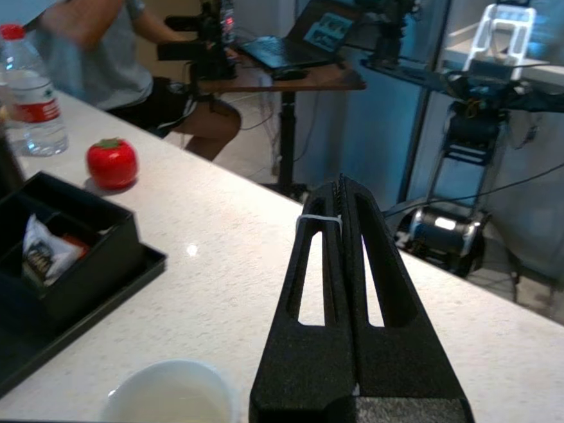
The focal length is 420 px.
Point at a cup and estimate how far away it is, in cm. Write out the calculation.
Pixel: (176, 394)
Endpoints: (112, 390), (232, 395)
Size in pixels = √((232 − 112)² + (395 − 390)²) = 120 px
Physical size ≈ 8.2 cm
Distance = focal length × physical size ÷ size in pixels = 420 × 8.2 ÷ 120 = 28.7 cm
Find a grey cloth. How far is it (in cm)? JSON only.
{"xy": [101, 76], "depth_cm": 124.5}
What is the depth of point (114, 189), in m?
0.66
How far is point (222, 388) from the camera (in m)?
0.29
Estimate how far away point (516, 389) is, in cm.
39.9
